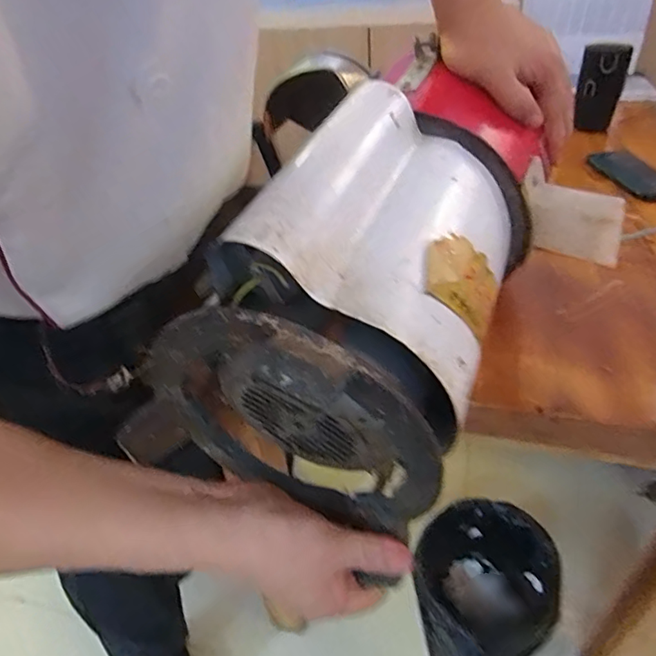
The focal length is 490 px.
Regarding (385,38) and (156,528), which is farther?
(385,38)

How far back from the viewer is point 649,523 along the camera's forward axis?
130.0 cm

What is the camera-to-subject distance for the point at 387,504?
35.1 centimetres

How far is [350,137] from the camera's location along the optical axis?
1.094ft

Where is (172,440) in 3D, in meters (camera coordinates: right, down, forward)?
(-0.117, 0.084, 0.376)

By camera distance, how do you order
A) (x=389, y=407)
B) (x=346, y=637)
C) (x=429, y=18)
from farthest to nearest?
(x=429, y=18)
(x=346, y=637)
(x=389, y=407)

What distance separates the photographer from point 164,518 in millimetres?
306

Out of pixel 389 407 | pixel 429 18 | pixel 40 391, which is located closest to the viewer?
pixel 389 407

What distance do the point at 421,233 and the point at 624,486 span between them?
1280mm

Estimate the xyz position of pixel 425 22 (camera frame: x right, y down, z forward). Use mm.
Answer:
(262, -816, 1293)

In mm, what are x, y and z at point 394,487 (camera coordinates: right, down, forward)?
(45, 109, 339)

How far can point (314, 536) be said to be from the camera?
31.9 cm

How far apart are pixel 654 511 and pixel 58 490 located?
146.9 cm

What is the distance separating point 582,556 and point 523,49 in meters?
1.012

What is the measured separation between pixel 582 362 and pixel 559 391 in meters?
0.052

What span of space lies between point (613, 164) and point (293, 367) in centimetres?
76.8

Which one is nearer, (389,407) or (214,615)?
(389,407)

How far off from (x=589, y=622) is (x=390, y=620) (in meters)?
0.393

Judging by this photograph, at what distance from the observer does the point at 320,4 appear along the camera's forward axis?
1.341m

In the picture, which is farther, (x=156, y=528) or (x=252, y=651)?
(x=252, y=651)

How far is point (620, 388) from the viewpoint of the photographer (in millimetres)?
433

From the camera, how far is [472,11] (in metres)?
0.393

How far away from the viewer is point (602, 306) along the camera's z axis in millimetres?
526
